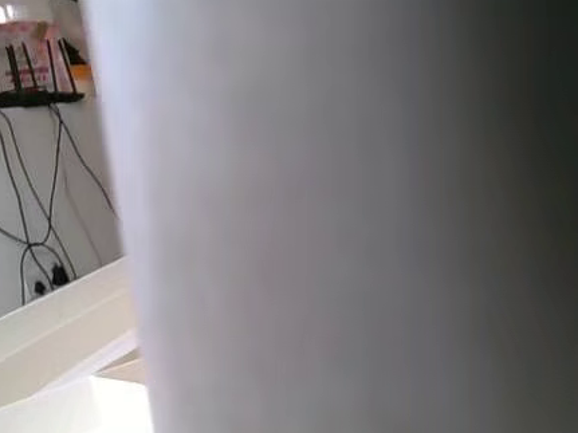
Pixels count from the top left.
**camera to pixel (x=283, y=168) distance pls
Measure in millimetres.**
63 mm

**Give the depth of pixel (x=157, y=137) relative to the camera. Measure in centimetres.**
6.4 cm

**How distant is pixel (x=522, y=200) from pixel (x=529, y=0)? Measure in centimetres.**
1.9 cm

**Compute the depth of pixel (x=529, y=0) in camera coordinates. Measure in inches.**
1.6 in

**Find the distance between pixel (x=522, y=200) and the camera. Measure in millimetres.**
53 mm

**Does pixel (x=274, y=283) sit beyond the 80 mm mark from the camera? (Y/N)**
N

